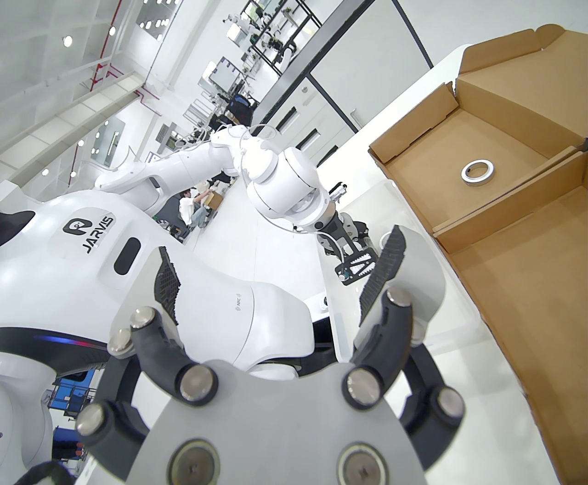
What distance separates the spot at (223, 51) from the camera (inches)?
172.1
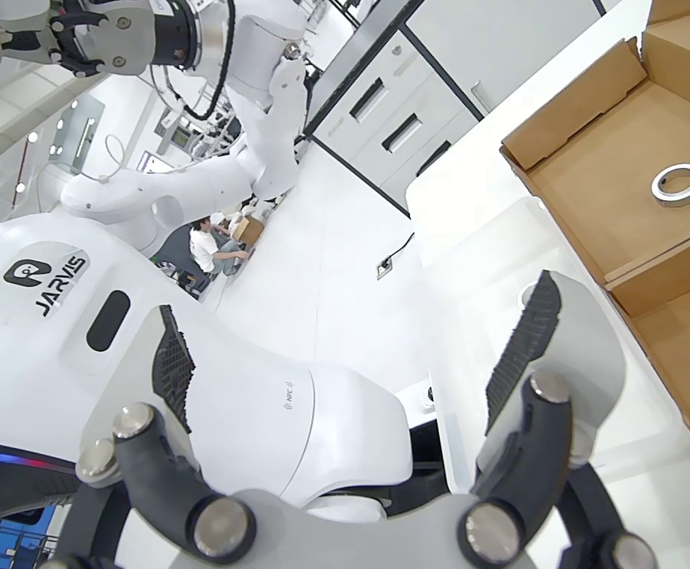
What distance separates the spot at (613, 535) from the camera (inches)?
2.5
